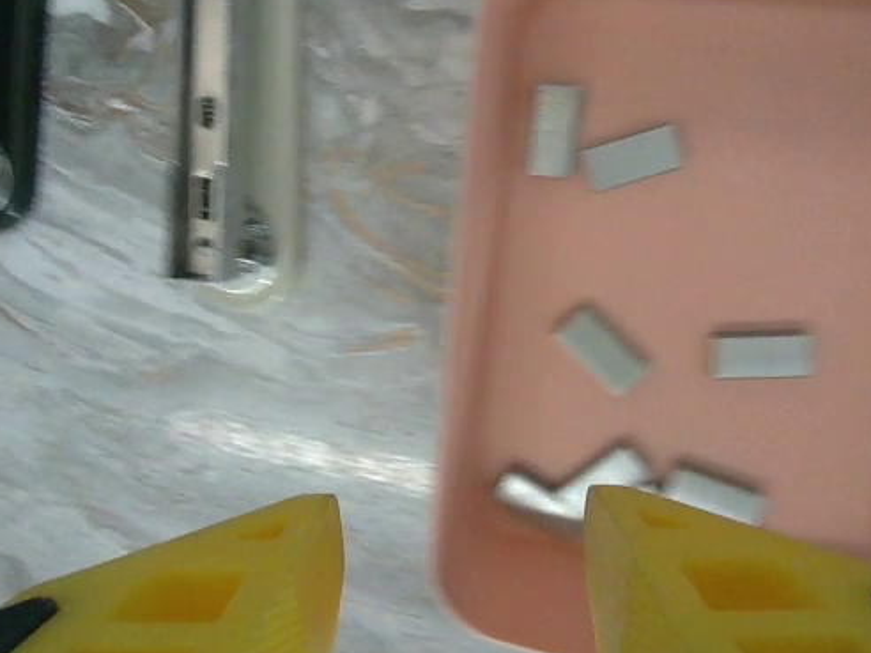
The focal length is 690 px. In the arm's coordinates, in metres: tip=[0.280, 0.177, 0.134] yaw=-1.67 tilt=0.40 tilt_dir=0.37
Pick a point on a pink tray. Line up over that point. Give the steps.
Pink tray: pixel (471, 278)
Spot straight below the gripper: (533, 342)
Error right in the image ≈ -0.016 m
Error up in the image ≈ 0.021 m
Image right, in the arm's axes = (cos(yaw), sin(yaw)) = (cos(-1.67), sin(-1.67)) = (-0.099, -0.995)
Image up, in the arm's axes = (-sin(yaw), cos(yaw)) = (0.995, -0.099)
Move = error right × image right + error up × image up = -0.016 × (-0.099, -0.995) + 0.021 × (0.995, -0.099) = (0.022, 0.014) m
Goal = tip + move = (0.280, 0.177) + (0.022, 0.014) = (0.302, 0.191) m
Distance to move = √(0.022² + 0.014²) = 0.026 m
Lined up before the move (within 0.02 m)? 0.026 ≥ 0.02, so no
